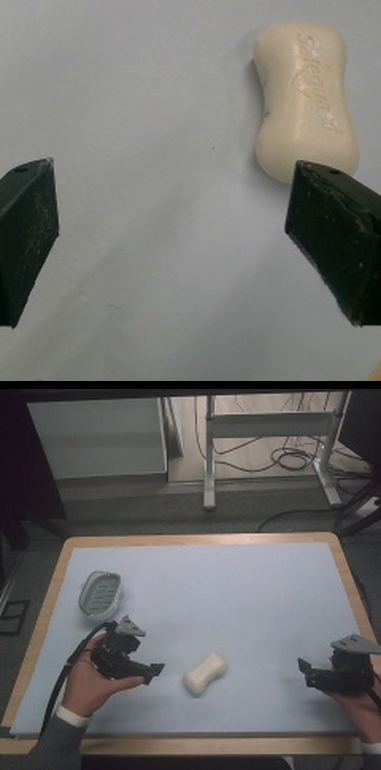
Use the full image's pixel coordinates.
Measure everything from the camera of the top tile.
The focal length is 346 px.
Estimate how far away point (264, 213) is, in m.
0.18
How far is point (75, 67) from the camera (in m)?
0.20
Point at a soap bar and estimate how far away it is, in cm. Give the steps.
Location: (304, 96)
Edges: (264, 102), (344, 100)
Apparent size = √((344 − 264)² + (102 − 100)²) = 80 px
True size ≈ 3.9 cm
Depth = focal length × true size ÷ apparent size = 346 × 3.9 ÷ 80 = 16.9 cm
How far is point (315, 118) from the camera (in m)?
0.17
